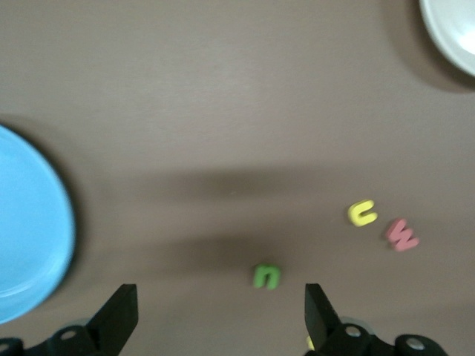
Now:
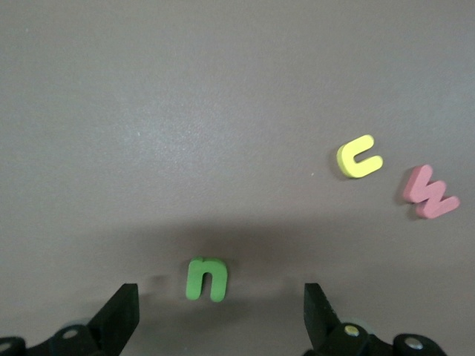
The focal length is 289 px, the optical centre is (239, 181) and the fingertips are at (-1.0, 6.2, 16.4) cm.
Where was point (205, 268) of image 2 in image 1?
[267, 271]
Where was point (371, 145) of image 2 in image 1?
[371, 206]
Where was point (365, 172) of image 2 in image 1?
[365, 222]
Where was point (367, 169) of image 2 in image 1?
[367, 221]
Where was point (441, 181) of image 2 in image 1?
[410, 228]
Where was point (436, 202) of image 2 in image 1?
[404, 241]
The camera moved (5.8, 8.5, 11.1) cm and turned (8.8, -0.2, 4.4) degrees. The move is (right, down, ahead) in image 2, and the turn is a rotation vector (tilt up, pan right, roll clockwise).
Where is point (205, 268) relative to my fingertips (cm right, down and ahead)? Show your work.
Same point in image 1: (267, 271)
Lens distortion: small
With the camera's turn undone = (267, 271) rotated by (-8.8, 0.2, -4.4) degrees = (279, 320)
Disparity in x = 279 - 205 = 74 px
Pixels from centre = 279 - 239 = 40 px
Depth = (focal length × move right - pixels from centre × move ahead) / disparity = (289 × 5.8 - 40 × 11.1) / 74 = (1676.2 - 444) / 74 = 1232.2 / 74 = 16.7 cm
Right of the camera = (x - centre x) × depth / focal length = (205 - 239) × 16.7 / 289 = -2.0 cm
Down from the camera = (y - centre y) × depth / focal length = (268 - 181) × 16.7 / 289 = 5.0 cm
From the fingertips = (right, down, depth) - fingertips = (-2.0, 5.0, 16.7) - (-1.0, 6.2, 16.4) = (-1.0, -1.2, 0.3) cm
Between the fingers? maybe
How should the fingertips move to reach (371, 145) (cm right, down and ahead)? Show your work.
Same point in image 1: (371, 206)
Lens distortion: small
With the camera's turn undone = (371, 206) rotated by (-8.8, 0.2, -4.4) degrees = (379, 241)
Disparity in y = 241 - 145 = 96 px
Pixels from centre = 241 - 181 = 60 px
Depth = (focal length × move down - pixels from centre × move ahead) / disparity = (289 × 8.5 - 60 × 11.1) / 96 = (2456.5 - 666) / 96 = 1790.5 / 96 = 18.7 cm
Right of the camera = (x - centre x) × depth / focal length = (371 - 239) × 18.7 / 289 = 8.5 cm
Down from the camera = (y - centre y) × depth / focal length = (145 - 181) × 18.7 / 289 = -2.3 cm
From the fingertips = (right, down, depth) - fingertips = (8.5, -2.3, 18.7) - (-1.0, 6.2, 16.4) = (9.5, -8.5, 2.3) cm
Between the fingers? no
